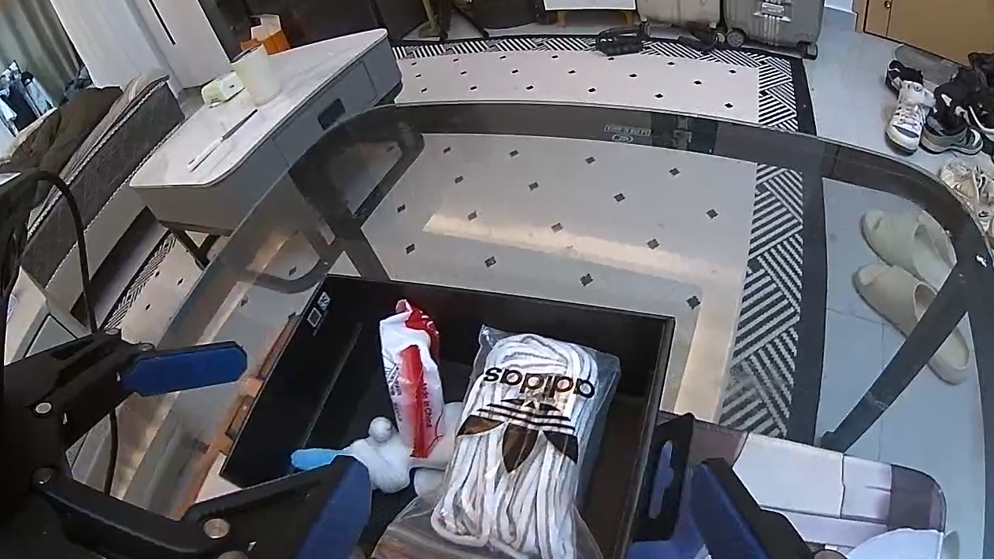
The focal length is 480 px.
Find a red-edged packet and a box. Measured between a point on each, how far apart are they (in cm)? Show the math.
Red-edged packet: pixel (409, 336), depth ≈ 19.9 cm
Box: pixel (321, 397), depth ≈ 23.9 cm
Gap in the image plane ≈ 6.8 cm
Depth gap = 23.9 − 19.9 = 4.0 cm
Total distance = √(gap in the image plane² + depth gap²) = √(6.8² + 4.0²) = 7.9 cm
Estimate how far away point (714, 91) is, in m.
1.15
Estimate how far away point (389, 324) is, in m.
0.20
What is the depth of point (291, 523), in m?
0.08
